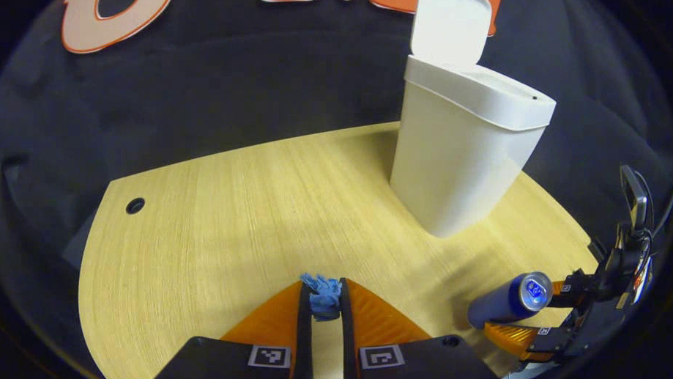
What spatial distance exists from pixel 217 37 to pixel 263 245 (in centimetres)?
37.4

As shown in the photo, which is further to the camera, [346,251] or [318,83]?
[318,83]

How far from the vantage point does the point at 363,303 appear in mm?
111

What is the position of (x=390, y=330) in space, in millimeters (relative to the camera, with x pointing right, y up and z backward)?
(25, -70, -84)

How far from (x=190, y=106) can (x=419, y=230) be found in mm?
447

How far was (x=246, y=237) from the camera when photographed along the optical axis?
289mm

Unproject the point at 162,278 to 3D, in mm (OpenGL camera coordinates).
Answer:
(-221, -134, -220)

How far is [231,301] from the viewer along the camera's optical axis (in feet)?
0.708

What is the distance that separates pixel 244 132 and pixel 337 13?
322 millimetres

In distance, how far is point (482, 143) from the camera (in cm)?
18.1

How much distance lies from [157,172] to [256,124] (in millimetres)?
244

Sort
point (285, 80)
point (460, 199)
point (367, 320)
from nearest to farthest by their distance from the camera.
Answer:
1. point (367, 320)
2. point (460, 199)
3. point (285, 80)

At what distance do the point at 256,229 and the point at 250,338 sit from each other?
240 millimetres

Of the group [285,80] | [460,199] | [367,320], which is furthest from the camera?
[285,80]

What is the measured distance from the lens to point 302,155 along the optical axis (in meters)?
0.445

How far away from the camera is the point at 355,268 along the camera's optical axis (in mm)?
263

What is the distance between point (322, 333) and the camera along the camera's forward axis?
19.5 cm

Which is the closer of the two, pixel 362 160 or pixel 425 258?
pixel 425 258

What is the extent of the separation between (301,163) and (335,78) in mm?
204

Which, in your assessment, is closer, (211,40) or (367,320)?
(367,320)

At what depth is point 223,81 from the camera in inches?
13.11

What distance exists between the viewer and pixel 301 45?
0.337m

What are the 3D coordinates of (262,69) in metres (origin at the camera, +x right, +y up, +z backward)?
(-0.128, 0.239, -0.346)
